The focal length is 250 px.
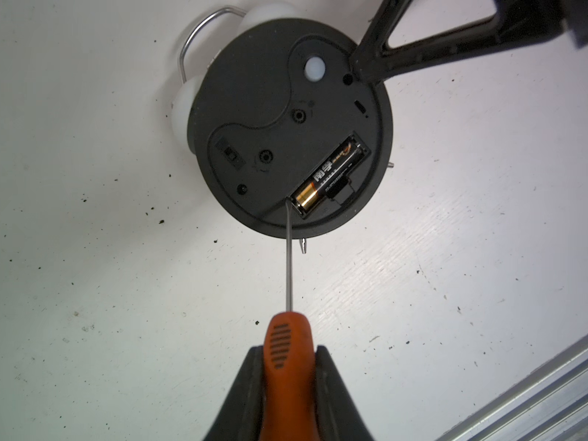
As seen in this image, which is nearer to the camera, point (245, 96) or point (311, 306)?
point (245, 96)

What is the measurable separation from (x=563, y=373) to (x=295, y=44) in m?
0.34

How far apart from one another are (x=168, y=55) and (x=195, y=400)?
282 mm

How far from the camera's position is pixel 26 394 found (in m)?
0.23

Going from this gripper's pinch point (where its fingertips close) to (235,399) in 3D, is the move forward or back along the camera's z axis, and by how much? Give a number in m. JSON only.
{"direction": "back", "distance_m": 0.027}

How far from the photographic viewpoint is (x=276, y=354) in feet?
0.27

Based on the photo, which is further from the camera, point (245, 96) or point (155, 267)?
point (155, 267)

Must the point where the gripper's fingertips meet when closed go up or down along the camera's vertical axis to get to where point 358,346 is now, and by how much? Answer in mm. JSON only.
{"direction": "down", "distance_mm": 57}

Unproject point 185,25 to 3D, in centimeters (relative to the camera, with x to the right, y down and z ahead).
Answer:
(-8.2, -13.8, 18.4)

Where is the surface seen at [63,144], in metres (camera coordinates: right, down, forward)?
(-0.188, -0.058, 0.198)

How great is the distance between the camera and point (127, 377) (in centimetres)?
23.1

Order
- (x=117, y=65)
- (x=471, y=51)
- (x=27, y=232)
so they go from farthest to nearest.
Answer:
1. (x=27, y=232)
2. (x=117, y=65)
3. (x=471, y=51)

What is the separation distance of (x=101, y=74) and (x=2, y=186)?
0.12 meters

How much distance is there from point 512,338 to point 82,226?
0.39 metres

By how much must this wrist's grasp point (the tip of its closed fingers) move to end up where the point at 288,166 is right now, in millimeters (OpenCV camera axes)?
(-2, -79, 48)

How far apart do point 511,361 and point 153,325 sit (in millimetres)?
327

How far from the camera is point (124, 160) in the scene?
0.655 feet

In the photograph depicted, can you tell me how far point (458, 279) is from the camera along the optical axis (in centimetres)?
21.6

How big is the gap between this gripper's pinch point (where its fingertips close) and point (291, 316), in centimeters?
1.6

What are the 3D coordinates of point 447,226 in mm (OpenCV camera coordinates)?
(129, 4, 209)

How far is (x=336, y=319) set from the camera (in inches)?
8.72

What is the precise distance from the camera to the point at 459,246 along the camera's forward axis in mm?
211

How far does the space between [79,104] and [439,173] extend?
293mm

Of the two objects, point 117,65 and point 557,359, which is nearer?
point 117,65

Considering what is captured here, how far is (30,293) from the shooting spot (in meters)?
0.22

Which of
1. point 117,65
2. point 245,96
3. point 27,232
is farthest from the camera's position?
point 27,232

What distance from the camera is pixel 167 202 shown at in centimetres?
20.5
